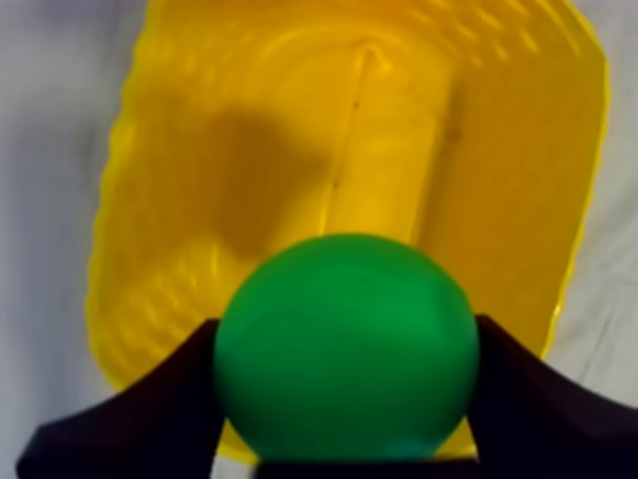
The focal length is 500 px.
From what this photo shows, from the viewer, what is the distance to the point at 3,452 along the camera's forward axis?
312mm

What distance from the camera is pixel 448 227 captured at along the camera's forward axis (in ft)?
0.910

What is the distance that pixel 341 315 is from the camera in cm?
10.7

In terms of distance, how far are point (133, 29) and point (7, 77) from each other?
0.327 ft

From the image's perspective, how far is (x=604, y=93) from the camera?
17.2 centimetres

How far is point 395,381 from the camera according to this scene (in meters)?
0.105

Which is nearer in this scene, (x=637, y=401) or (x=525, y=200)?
(x=525, y=200)

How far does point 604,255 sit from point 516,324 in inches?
5.29

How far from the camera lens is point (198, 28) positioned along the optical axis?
0.643ft

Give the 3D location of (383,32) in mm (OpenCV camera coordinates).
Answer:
(36, -116, 257)

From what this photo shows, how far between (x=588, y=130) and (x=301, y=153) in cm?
15.5

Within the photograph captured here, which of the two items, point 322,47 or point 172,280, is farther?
point 322,47

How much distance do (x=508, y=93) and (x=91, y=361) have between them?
0.306 meters

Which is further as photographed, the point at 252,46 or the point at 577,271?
the point at 577,271

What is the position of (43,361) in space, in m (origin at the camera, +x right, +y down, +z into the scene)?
(-0.195, 0.085, 0.301)

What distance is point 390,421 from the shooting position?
0.343ft

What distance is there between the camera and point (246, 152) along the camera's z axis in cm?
26.9
